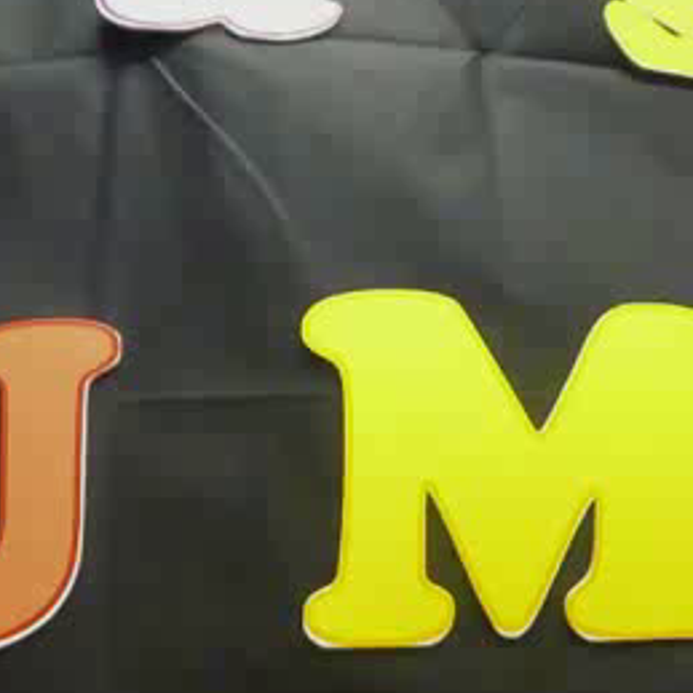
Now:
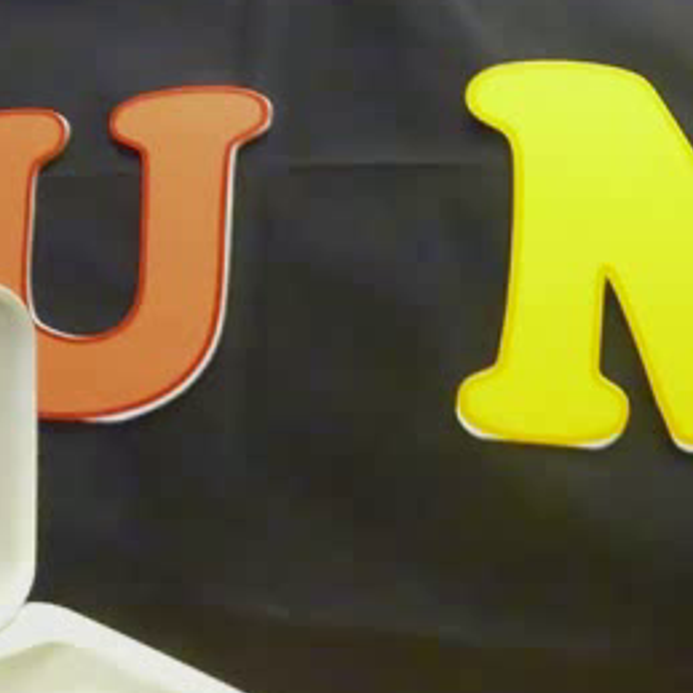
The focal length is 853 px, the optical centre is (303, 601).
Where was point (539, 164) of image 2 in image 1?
[365, 391]
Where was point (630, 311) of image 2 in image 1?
[449, 520]
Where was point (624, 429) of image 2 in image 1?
[452, 626]
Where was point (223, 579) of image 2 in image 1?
out of view
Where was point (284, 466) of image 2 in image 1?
[146, 682]
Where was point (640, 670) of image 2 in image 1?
out of view
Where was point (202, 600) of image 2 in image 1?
out of view
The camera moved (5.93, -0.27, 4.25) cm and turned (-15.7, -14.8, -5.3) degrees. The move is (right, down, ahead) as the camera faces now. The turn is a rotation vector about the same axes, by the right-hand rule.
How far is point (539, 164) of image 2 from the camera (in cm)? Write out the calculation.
Same point in image 1: (365, 391)
Lens distortion: too large to triangulate
Depth by eye ≈ 44.8 cm
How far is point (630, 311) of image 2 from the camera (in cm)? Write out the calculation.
Same point in image 1: (449, 520)
Lens distortion: too large to triangulate
Depth by eye ≈ 46.5 cm
